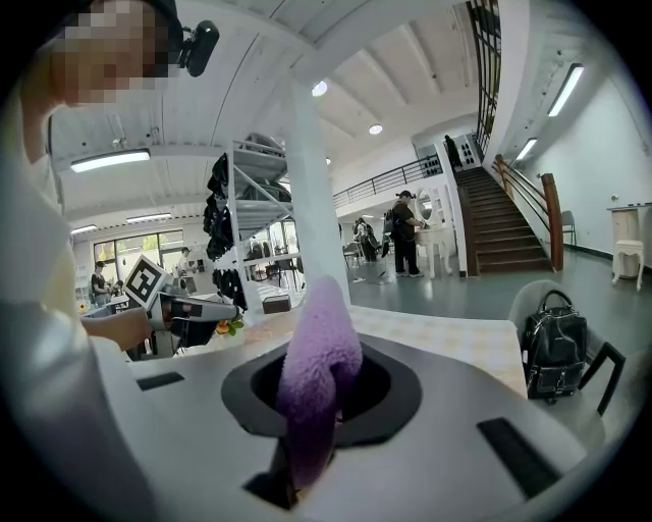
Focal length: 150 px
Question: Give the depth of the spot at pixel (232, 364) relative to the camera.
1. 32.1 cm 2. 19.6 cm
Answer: 1

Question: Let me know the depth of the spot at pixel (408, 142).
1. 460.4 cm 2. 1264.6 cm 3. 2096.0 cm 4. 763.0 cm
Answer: 1

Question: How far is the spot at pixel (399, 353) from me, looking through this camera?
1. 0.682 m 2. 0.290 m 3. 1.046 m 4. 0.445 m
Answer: 2

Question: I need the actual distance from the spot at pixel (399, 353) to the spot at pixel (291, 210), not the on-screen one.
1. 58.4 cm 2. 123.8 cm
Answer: 2

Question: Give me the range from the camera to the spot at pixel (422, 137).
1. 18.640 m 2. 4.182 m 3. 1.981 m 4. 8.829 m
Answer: 2

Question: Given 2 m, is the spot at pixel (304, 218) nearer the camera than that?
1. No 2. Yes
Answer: 2

